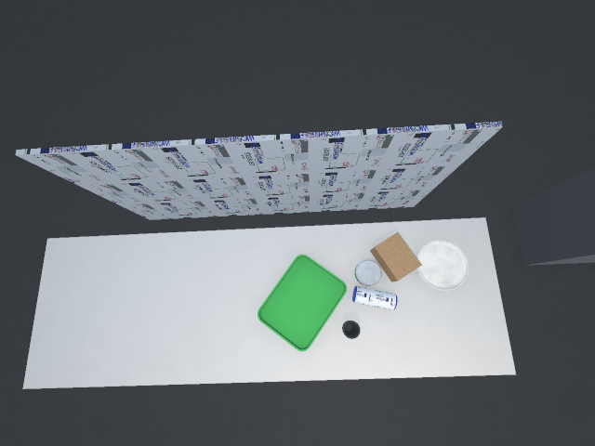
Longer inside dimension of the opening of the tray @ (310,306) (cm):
24.9 centimeters
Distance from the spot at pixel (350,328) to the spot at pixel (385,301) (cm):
14.6 centimeters
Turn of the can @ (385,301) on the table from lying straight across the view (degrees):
11 deg
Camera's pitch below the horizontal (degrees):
76 deg
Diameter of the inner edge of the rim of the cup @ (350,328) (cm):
4.3 centimeters
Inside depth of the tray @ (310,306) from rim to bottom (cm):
3.3 centimeters
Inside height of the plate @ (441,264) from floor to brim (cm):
0.9 centimeters
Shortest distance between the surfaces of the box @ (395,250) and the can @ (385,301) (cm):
3.7 centimeters
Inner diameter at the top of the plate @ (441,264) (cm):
16.2 centimeters
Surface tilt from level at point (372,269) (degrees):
0 deg
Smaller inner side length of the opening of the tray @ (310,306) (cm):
18.9 centimeters
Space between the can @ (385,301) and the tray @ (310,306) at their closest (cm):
2.5 centimeters
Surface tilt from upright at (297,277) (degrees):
90 deg
